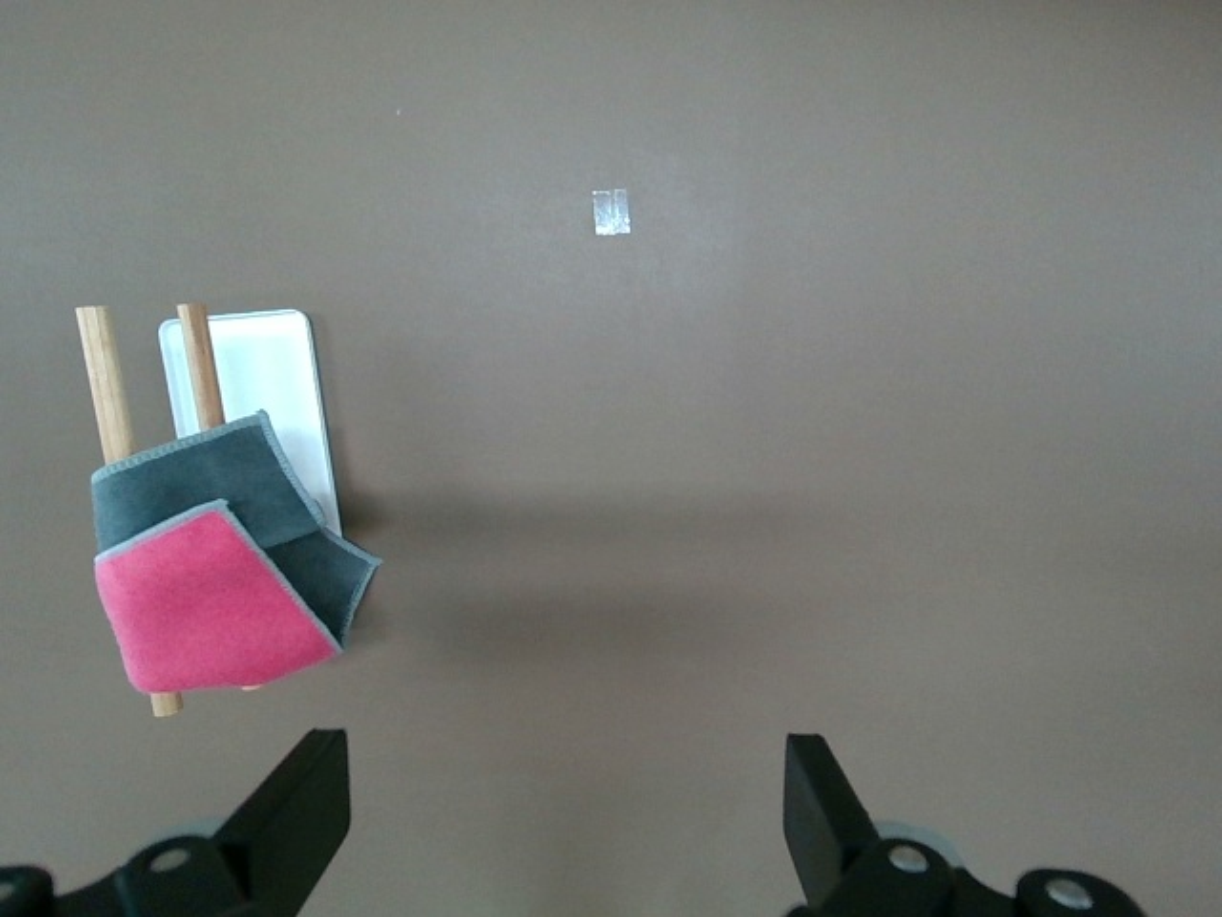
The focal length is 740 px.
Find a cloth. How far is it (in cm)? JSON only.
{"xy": [226, 583], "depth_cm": 43.1}
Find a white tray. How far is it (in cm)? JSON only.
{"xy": [264, 348], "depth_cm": 52.5}
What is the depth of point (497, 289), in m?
0.525
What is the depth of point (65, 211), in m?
0.511
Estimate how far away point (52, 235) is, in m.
0.514
